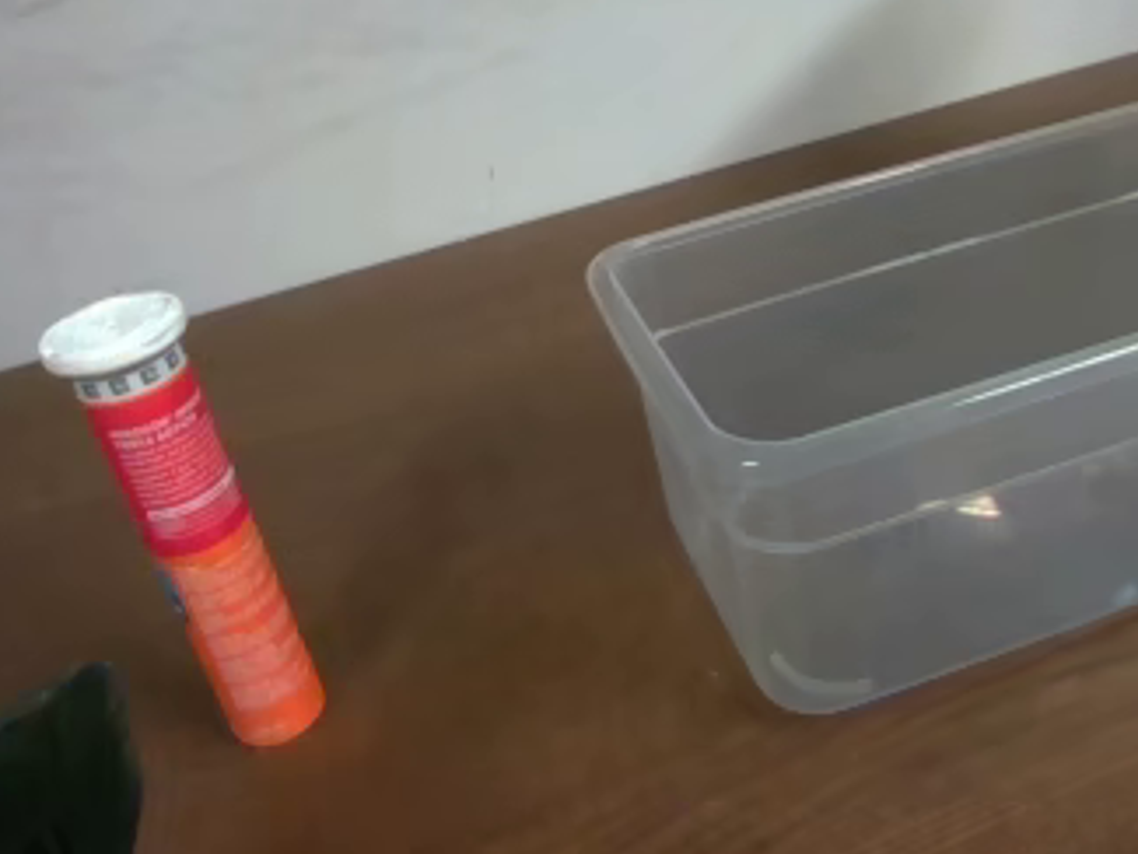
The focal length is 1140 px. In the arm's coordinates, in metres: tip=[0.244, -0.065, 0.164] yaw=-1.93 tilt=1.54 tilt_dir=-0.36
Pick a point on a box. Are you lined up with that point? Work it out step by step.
Box: at (1034, 379)
Going straight down, the gripper lands: below the image
Error right in the image: about 0.074 m
Error up in the image: about 0.167 m
Image right, in the arm's axes = (cos(yaw), sin(yaw)) = (cos(-1.93), sin(-1.93)) = (-0.352, -0.936)
Image up, in the arm's axes = (-sin(yaw), cos(yaw)) = (0.936, -0.352)
Move = error right * image right + error up * image up = 0.074 * (-0.352, -0.936) + 0.167 * (0.936, -0.352) = (0.130, -0.128) m
New position = tip + move = (0.244, -0.065) + (0.130, -0.128) = (0.374, -0.193) m
Distance to move = sqrt(0.130^2 + (-0.128)^2) = 0.182 m
Lined up (within 0.02 m)? 0.182 >= 0.02, so no
